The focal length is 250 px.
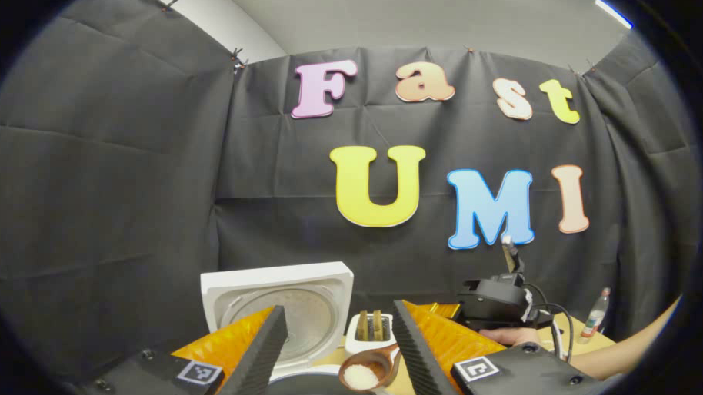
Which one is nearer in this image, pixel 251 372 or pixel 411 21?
pixel 251 372

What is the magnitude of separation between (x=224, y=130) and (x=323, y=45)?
1930 millimetres

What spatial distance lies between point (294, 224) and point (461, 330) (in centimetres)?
85.1

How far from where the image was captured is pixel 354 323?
2.040 feet

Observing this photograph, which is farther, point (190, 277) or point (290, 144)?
point (290, 144)

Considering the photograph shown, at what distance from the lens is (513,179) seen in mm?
783

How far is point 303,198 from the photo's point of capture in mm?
922

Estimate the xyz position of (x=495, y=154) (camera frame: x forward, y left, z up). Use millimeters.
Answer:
(825, -564, 192)

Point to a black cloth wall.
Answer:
[110, 174]

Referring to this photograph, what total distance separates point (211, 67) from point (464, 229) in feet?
4.450

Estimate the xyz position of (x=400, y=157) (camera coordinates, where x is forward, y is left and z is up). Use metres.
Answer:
(0.906, -0.186, 0.173)

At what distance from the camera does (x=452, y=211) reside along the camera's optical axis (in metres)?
0.832

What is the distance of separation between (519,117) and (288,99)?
1033 millimetres

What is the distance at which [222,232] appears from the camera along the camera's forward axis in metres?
0.920

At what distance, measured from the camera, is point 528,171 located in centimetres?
77.8

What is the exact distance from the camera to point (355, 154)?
93.3 cm

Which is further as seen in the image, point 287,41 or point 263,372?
point 287,41

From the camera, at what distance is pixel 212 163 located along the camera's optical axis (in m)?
0.923
